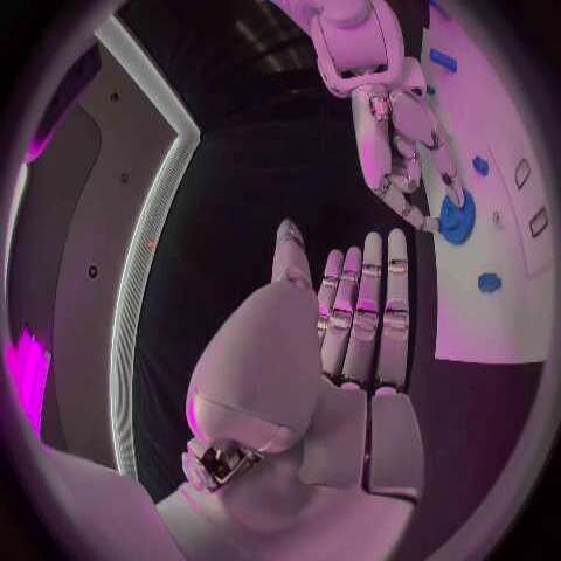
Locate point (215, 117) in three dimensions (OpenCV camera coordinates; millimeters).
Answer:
(-651, -1271, 1159)

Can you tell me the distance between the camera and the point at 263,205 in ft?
2.600

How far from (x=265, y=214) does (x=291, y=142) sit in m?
0.477

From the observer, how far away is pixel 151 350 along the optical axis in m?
0.788

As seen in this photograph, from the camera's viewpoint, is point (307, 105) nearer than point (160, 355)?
No

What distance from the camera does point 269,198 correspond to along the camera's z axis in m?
0.794

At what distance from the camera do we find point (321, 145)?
2.628 feet

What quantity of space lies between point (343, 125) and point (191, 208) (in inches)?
44.23

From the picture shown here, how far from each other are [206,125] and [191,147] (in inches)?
10.18

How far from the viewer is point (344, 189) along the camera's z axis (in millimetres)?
689

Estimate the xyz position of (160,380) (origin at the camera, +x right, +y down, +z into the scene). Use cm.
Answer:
(-72.0, 47.1, 70.9)

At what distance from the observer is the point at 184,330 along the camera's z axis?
2.431 feet

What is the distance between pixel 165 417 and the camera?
64.0 cm

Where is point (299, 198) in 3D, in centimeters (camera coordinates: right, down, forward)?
(8.3, -32.5, 74.3)

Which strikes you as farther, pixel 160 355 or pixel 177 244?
pixel 177 244

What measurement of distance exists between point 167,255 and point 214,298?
56.0 centimetres

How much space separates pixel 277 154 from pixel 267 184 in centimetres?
20.6

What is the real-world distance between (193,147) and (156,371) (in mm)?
1584

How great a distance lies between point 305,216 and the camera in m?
0.709

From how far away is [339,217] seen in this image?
0.660 m
